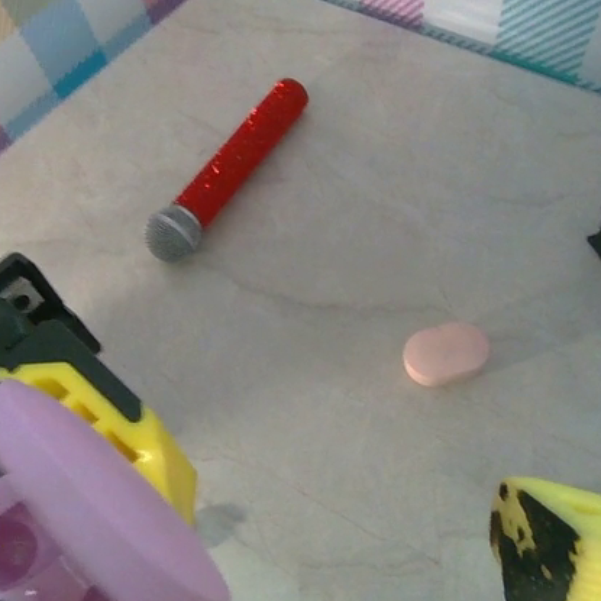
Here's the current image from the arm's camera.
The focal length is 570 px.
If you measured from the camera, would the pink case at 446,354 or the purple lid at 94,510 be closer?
the purple lid
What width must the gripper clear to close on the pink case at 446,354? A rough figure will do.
0.04 m
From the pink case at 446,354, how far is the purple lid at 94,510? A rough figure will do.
0.37 m
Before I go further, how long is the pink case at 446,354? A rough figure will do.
0.06 m
